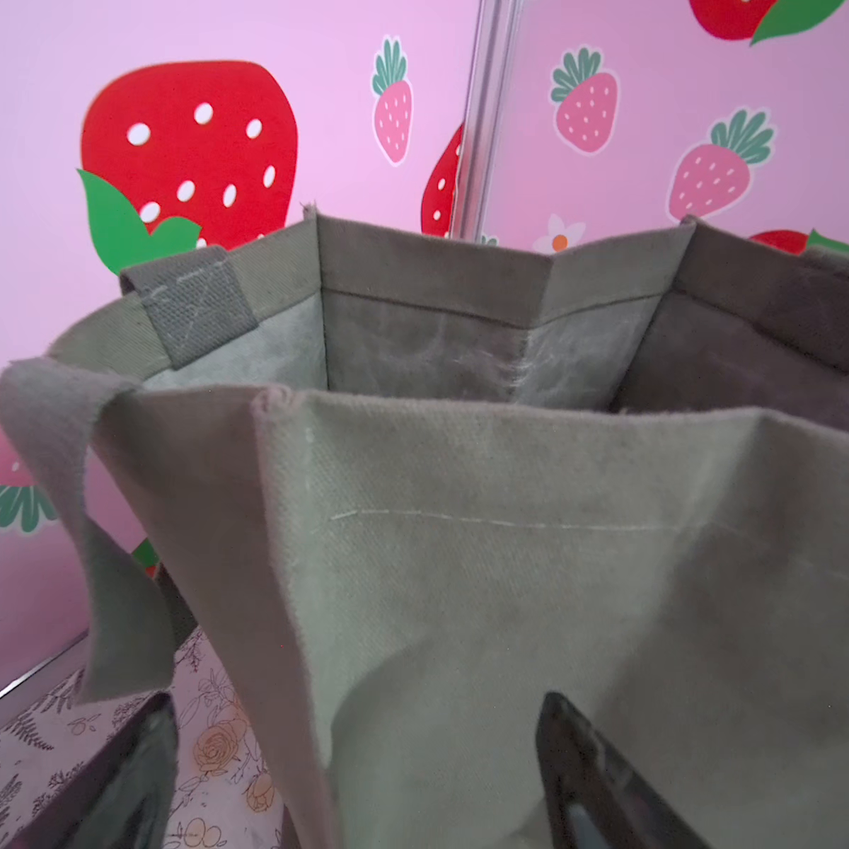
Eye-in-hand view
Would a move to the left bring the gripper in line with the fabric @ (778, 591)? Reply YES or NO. NO
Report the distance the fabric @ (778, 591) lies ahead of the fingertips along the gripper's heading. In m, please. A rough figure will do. In the pointing direction, the distance still to close between the jaws and the fabric @ (778, 591) is 0.01 meters.
